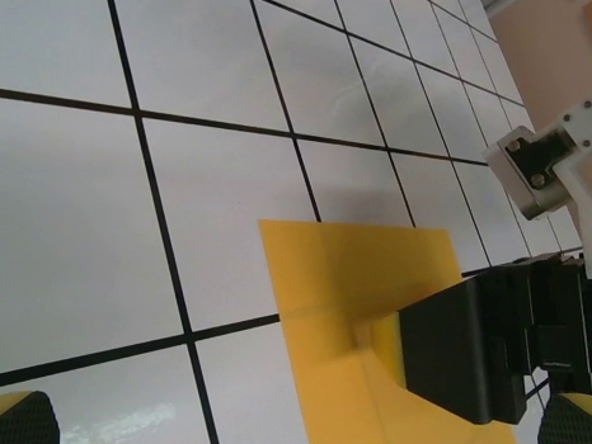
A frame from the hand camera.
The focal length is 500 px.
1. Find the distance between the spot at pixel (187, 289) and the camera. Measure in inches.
8.0 in
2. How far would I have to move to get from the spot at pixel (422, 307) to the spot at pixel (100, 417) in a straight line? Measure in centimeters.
13.3 cm
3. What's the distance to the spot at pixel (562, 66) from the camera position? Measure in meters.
0.717 m
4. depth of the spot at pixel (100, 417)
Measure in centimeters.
16.3 cm
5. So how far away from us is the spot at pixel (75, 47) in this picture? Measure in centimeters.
21.0 cm
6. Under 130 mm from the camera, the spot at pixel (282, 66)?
no
